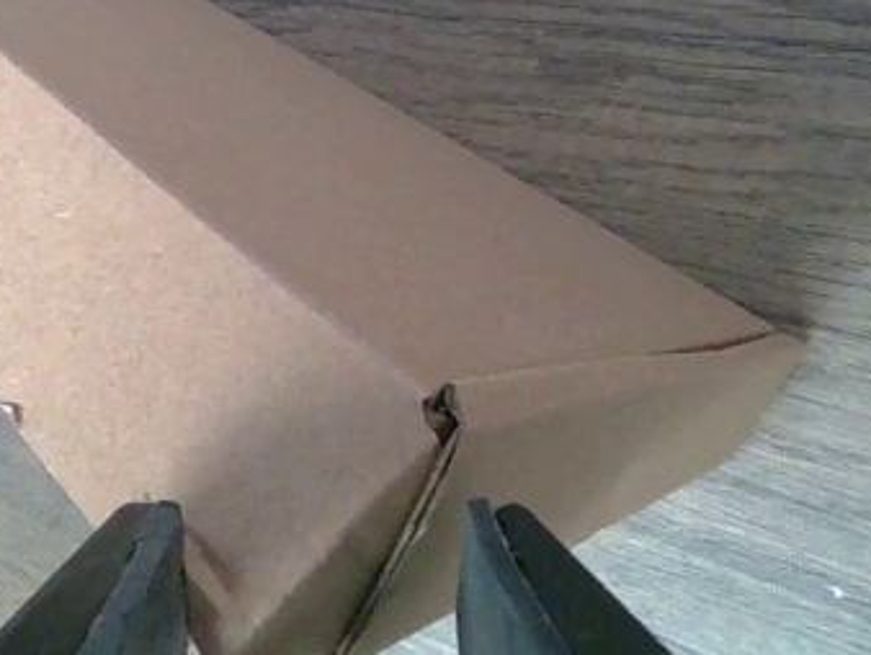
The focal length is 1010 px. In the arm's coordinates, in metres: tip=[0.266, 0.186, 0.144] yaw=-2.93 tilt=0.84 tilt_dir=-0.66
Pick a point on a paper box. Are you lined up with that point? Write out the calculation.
Paper box: at (264, 305)
Going straight down, the gripper lands at: (323, 564)
Offset right in the picture ≈ -0.005 m
Offset up in the picture ≈ 0.025 m
Picture right, in the arm's axes = (cos(yaw), sin(yaw)) = (cos(-2.93), sin(-2.93)) = (-0.978, -0.210)
Picture up, in the arm's axes = (-sin(yaw), cos(yaw)) = (0.210, -0.978)
Move = offset right · picture right + offset up · picture up = -0.005 · (-0.978, -0.210) + 0.025 · (0.210, -0.978) = (0.010, -0.023) m
Target = tip + move = (0.266, 0.186) + (0.010, -0.023) = (0.276, 0.163) m
Distance to move = √(0.010² + (-0.023)²) = 0.025 m
Lined up (within 0.02 m)? 0.025 ≥ 0.02, so no
